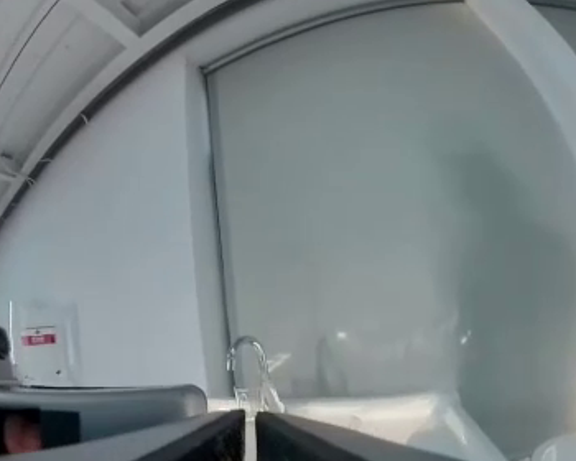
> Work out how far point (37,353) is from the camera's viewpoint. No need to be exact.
79 cm
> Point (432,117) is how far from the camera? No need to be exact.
87 cm
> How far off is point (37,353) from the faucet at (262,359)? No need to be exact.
126 cm
